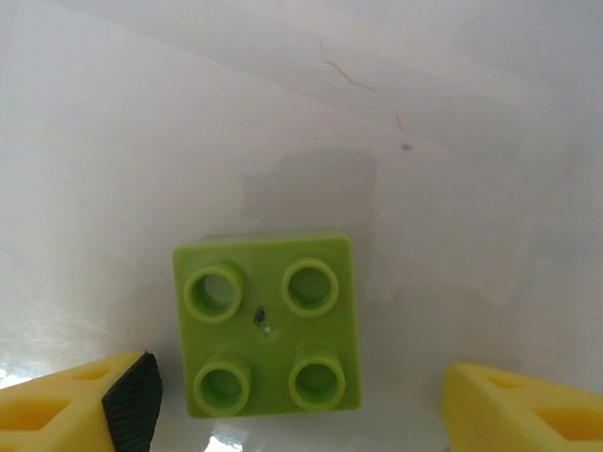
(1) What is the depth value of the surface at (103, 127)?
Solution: 0.090 meters
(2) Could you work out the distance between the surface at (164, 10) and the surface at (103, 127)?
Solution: 0.028 meters
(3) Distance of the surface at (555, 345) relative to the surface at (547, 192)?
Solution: 0.033 meters
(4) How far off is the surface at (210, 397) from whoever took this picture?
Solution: 0.073 meters
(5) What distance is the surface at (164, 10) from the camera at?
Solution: 0.088 meters
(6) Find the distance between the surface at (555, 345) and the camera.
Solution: 0.092 meters
